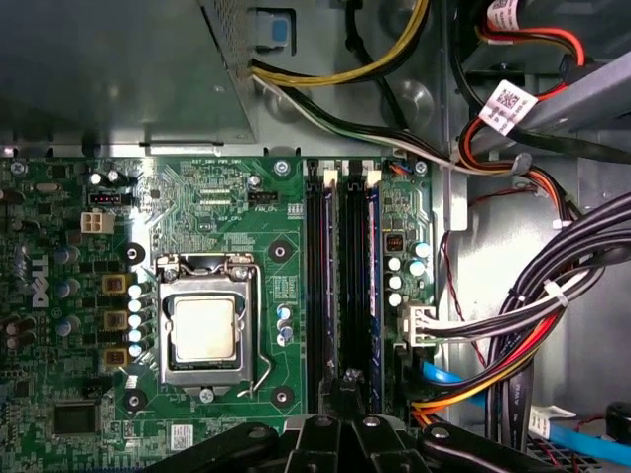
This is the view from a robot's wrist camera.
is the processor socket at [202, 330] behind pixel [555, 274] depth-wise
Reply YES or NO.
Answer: YES
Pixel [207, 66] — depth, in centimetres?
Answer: I'd say 12.0cm.
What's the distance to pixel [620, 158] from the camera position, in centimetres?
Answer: I'd say 14.3cm.
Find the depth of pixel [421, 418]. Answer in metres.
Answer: Maybe 0.176m.
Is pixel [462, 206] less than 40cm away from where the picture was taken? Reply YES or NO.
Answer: YES
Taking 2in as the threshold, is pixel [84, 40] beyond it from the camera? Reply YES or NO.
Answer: YES
